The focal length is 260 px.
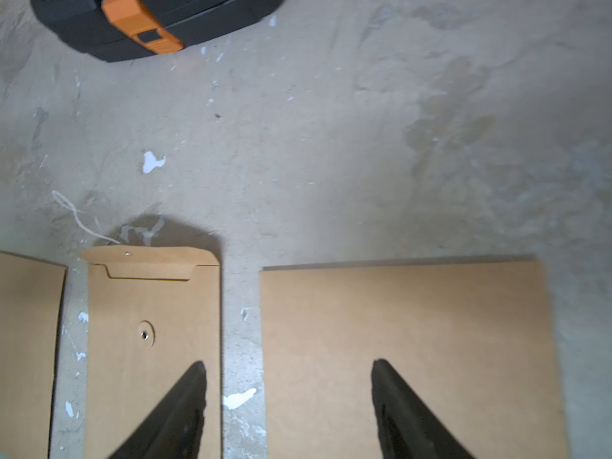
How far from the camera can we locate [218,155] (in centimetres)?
22.4

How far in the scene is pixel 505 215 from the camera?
15.7cm

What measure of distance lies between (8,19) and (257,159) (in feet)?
1.696

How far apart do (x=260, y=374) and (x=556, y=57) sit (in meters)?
0.268

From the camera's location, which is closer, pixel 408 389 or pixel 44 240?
pixel 408 389

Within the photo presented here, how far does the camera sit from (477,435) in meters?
0.153

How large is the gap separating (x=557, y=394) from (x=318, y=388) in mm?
131

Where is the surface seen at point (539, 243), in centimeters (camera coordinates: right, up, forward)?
(12.8, -0.7, 15.2)

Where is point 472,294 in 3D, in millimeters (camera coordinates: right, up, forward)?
(97, -35, 158)

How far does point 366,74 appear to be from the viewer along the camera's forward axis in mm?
187

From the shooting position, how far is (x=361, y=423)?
0.564 feet

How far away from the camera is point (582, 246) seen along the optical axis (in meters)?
0.146

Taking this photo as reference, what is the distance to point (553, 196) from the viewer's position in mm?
151

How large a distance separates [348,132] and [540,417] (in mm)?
189

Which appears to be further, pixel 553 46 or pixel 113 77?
pixel 113 77

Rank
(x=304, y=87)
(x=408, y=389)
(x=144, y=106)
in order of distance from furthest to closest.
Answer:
1. (x=144, y=106)
2. (x=304, y=87)
3. (x=408, y=389)

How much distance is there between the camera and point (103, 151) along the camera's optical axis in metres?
0.276
